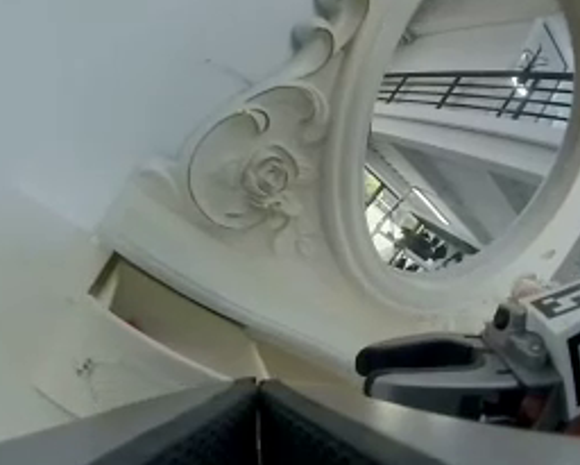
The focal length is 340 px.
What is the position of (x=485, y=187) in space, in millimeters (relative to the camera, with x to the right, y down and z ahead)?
(2445, -532, 3984)

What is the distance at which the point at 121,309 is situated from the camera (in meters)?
0.28

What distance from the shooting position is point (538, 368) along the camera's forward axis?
0.668ft

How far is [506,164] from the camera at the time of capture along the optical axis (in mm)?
2940

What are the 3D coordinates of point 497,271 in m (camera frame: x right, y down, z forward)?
(0.368, 0.072, 0.569)

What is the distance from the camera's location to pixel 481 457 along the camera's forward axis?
0.06 meters

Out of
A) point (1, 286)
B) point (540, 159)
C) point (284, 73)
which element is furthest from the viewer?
point (540, 159)

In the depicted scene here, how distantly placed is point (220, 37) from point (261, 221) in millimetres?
218

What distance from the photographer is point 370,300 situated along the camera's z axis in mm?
496

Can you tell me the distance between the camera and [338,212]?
1.363 feet

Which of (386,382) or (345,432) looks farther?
(386,382)

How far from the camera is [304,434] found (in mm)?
87

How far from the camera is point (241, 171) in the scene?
1.187ft

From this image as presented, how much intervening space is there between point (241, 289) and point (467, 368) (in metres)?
0.21

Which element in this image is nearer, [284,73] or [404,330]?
[284,73]

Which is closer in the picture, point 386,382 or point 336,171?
point 386,382

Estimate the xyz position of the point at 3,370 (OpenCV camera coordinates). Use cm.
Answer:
(-18.1, 9.3, 17.0)

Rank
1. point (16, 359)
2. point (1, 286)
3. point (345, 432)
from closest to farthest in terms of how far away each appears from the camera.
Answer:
point (345, 432) < point (16, 359) < point (1, 286)

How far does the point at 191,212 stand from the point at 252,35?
0.704ft

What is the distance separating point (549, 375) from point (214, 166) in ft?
1.13

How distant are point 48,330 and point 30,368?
1.69 inches

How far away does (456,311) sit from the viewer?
22.44 inches

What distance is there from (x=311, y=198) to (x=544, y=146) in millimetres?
3267
